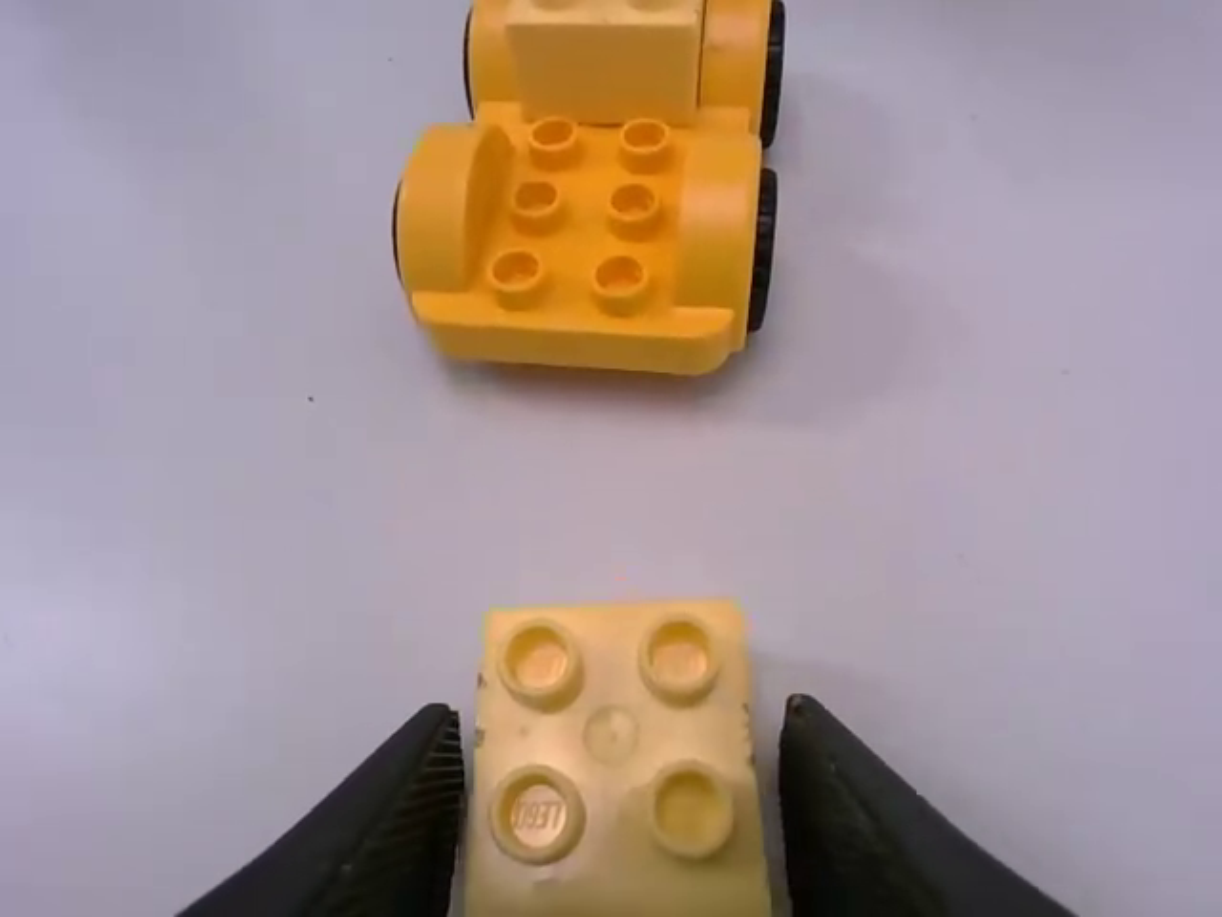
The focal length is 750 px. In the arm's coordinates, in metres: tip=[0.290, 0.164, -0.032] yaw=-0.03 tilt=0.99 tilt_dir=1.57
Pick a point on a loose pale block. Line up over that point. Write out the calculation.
Loose pale block: at (611, 755)
Spot straight below the gripper: (618, 742)
Offset right in the image ≈ -0.001 m
Offset up in the image ≈ -0.003 m
Image right, in the arm's axes = (cos(yaw), sin(yaw)) = (cos(-0.03), sin(-0.03)) = (1.000, -0.030)
Image up, in the arm's axes = (-sin(yaw), cos(yaw)) = (0.030, 1.000)
Move = offset right × image right + offset up × image up = -0.001 × (1.000, -0.030) + (-0.003) × (0.030, 1.000) = (-0.001, -0.003) m
Goal = tip + move = (0.290, 0.164) + (-0.001, -0.003) = (0.289, 0.161) m
Length of the move = √((-0.001)² + (-0.003)²) = 0.003 m
Lined up before the move (within 0.02 m)? 0.003 < 0.02, so yes
